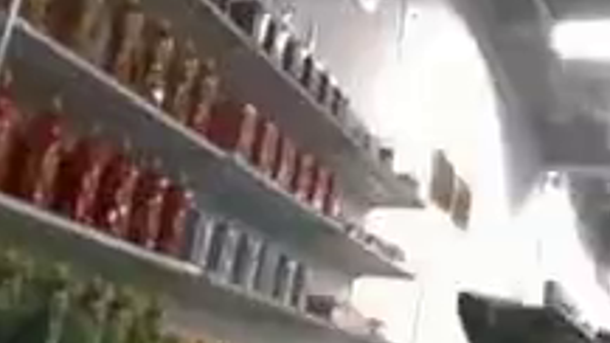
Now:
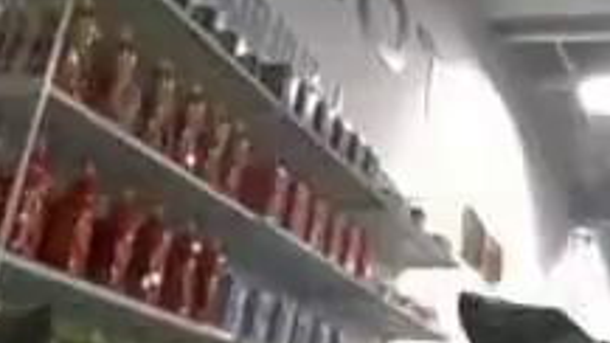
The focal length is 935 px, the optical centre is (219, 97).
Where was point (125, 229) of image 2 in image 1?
[91, 163]
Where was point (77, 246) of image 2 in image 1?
[43, 179]
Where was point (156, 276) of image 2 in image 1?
[122, 210]
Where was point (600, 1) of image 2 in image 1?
out of view
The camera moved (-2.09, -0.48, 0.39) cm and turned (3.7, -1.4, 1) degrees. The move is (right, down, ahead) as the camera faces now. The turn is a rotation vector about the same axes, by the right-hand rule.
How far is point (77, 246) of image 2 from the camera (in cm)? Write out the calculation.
Same point in image 1: (43, 179)
Lens distortion: small
Without the rotation = (43, 179) rotated by (-3.7, 1.4, -1) degrees = (67, 243)
Disparity in x = 67 - 77 = -10 px
Pixels from centre = 67 - 219 = -152 px
Depth = (focal length * move right - pixels from centre * move ahead) / disparity = (935 * (-2.09) - (-152) * 0.39) / (-10) = (-1954.15 - (-59.28)) / (-10) = -1894.87 / (-10) = 189.5 cm
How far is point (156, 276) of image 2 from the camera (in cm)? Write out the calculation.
Same point in image 1: (122, 210)
Lens distortion: small
Without the rotation = (122, 210) rotated by (-3.7, 1.4, -1) degrees = (147, 273)
Disparity in x = 147 - 156 = -9 px, too small to triangulate
Depth by eye ≈ 214.0 cm
